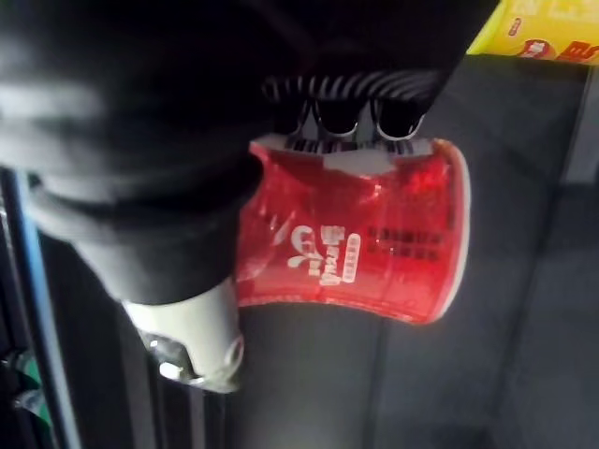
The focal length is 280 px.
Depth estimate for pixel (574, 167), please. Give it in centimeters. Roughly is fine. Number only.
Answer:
33
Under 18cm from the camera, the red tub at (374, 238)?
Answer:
Yep
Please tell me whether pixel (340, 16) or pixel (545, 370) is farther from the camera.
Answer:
pixel (545, 370)
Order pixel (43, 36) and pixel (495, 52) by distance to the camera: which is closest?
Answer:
pixel (43, 36)
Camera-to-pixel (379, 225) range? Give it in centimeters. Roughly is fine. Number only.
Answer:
9
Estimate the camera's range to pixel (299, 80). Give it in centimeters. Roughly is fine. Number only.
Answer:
7
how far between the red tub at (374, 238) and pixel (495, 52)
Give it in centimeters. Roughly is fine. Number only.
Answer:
25
